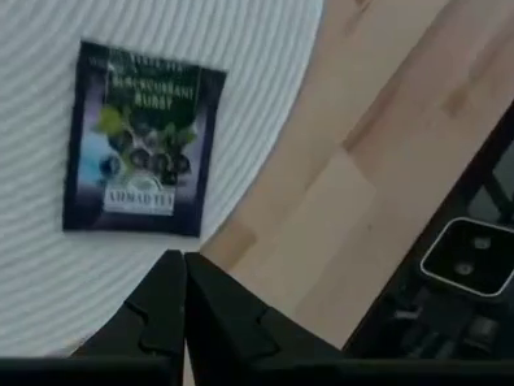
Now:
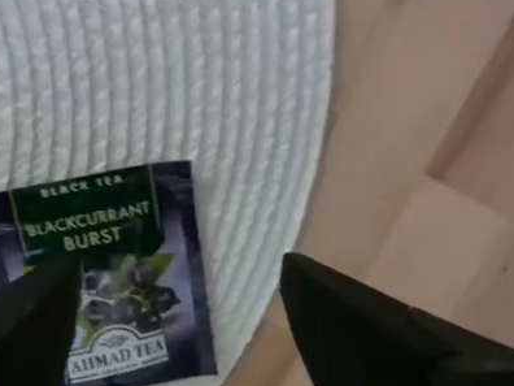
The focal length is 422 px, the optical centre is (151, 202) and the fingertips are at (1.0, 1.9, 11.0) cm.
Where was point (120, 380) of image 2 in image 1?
[137, 219]
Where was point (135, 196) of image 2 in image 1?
[187, 83]
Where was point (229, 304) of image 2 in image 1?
[217, 188]
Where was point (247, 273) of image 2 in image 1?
[234, 169]
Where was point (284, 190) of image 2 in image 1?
[267, 120]
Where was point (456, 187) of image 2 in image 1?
[355, 162]
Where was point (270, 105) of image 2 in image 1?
[273, 61]
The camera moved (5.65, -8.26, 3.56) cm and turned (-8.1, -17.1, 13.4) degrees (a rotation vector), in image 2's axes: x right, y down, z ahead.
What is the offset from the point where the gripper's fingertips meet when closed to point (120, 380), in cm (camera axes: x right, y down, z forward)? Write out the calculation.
In image 1: (137, 219)
Lens distortion: small
Without the rotation = (137, 219) rotated by (8.1, 17.1, -13.4) degrees = (262, 147)
Shift in y = 147 - 380 = -233 px
Pixels from centre = 147 - 202 = -55 px
Depth = (focal length · move down - pixels from centre · move ahead) / shift = (422 · (-8.26) - (-55) · 3.56) / (-233) = (-3485.72 - (-195.8)) / (-233) = -3289.92 / (-233) = 14.1 cm
Right of the camera = (x - centre x) · depth / focal length = (120 - 151) · 14.1 / 422 = -1.0 cm
Down from the camera = (y - centre y) · depth / focal length = (380 - 202) · 14.1 / 422 = 5.9 cm
From the fingertips = (right, down, depth) - fingertips = (-1.0, 5.9, 14.1) - (1.0, 1.9, 11.0) = (-2.0, 4.0, 3.1) cm
Between the fingers? no
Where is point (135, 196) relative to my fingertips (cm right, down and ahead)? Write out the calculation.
In image 1: (187, 83)
Lens distortion: small
Without the rotation = (187, 83) rotated by (8.1, 17.1, -13.4) degrees = (285, -16)
Shift in y = -16 - 196 = -212 px
Pixels from centre = -16 - 202 = -218 px
Depth = (focal length · move down - pixels from centre · move ahead) / shift = (422 · (-8.26) - (-218) · 3.56) / (-212) = (-3485.72 - (-776.08)) / (-212) = -2709.64 / (-212) = 12.8 cm
Right of the camera = (x - centre x) · depth / focal length = (135 - 151) · 12.8 / 422 = -0.5 cm
Down from the camera = (y - centre y) · depth / focal length = (196 - 202) · 12.8 / 422 = -0.2 cm
From the fingertips = (right, down, depth) - fingertips = (-0.5, -0.2, 12.8) - (1.0, 1.9, 11.0) = (-1.5, -2.1, 1.8) cm
Between the fingers? no
